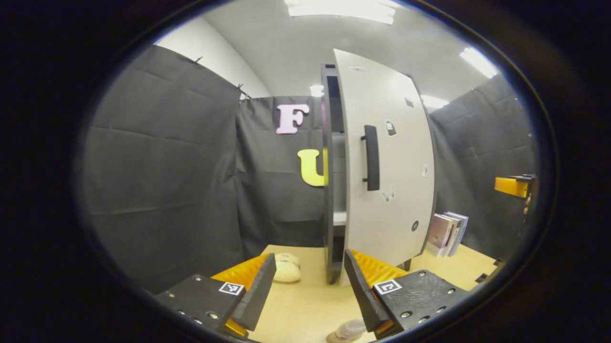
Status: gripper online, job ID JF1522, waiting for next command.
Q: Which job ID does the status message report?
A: Job ID JF1522
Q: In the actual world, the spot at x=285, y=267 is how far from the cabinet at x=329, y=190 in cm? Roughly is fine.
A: Close to 42 cm.
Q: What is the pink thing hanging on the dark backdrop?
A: It is a cut-out letter F.
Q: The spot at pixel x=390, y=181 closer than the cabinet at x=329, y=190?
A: yes
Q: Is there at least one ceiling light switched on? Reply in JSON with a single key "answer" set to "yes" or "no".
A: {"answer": "yes"}
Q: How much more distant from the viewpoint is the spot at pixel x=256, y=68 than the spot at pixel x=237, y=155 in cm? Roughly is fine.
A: Roughly 96 cm farther from the camera.
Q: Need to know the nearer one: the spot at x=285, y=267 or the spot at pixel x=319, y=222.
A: The spot at x=285, y=267 is closer to the camera.
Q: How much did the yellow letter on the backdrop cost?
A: The photo can't show what the yellow letter cost, so I can't tell.
